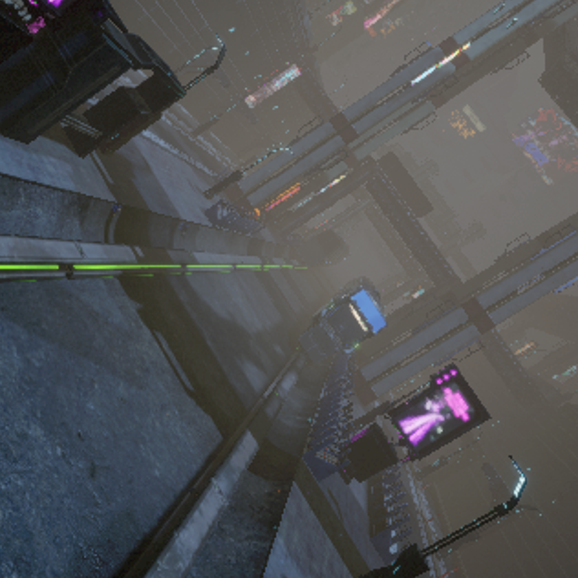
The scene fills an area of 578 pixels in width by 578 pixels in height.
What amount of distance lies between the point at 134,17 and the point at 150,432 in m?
29.0

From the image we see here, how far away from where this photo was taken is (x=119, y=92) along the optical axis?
55.4ft

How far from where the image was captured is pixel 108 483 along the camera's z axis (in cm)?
1167

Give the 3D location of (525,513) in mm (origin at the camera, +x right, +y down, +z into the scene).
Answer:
(14955, 14046, 42170)

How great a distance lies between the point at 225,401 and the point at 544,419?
134ft

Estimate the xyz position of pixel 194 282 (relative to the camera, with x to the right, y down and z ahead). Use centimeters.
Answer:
(-422, -39, 2537)

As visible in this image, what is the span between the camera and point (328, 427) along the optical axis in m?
23.2

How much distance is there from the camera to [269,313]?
121ft

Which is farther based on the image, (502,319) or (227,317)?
(502,319)

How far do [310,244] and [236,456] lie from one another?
5172 centimetres

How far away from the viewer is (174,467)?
14533 mm

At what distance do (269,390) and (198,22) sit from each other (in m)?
27.2

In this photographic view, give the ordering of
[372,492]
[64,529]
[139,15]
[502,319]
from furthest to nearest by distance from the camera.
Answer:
[502,319] → [139,15] → [372,492] → [64,529]

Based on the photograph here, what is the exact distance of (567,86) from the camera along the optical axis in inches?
2020

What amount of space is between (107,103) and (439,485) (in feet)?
154

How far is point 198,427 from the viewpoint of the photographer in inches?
675

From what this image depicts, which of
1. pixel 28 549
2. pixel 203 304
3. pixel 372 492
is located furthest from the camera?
pixel 372 492

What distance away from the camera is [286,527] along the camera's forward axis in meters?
15.9

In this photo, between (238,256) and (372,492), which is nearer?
(372,492)

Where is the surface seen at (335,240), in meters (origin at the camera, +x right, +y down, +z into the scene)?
(4.89, -5.84, 66.76)

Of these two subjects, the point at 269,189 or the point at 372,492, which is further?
the point at 269,189

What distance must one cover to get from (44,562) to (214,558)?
5.03m

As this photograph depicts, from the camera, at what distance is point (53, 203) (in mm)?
14560
